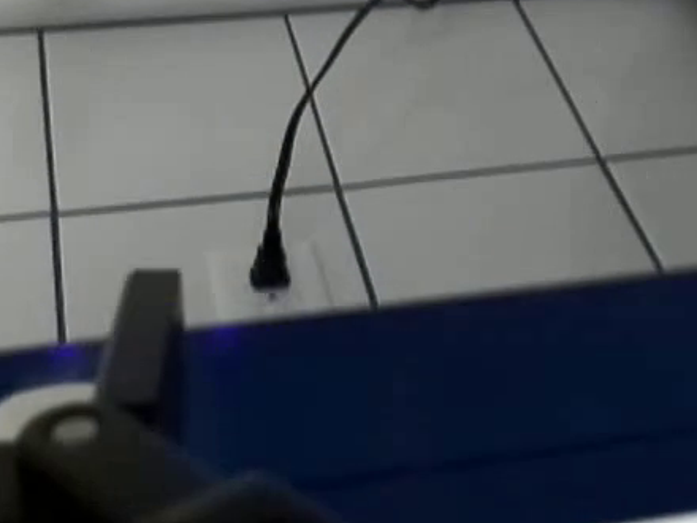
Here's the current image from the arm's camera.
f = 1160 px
Q1. Could you check which is nearer to the camera, the spot at (491, 493) or the spot at (263, 243)?
A1. the spot at (491, 493)

Q2. What's the range from the camera to the spot at (265, 99)? Roughly is fine.
A2. 88cm

Q3. distance camera the spot at (385, 11)
Roughly is fine.
A3. 96cm

Q4. Farther one, the spot at (553, 87) or the spot at (688, 355)?
A4. the spot at (553, 87)

Q5. Camera distance of the spot at (512, 192)? Roughly is fine.
A5. 84cm

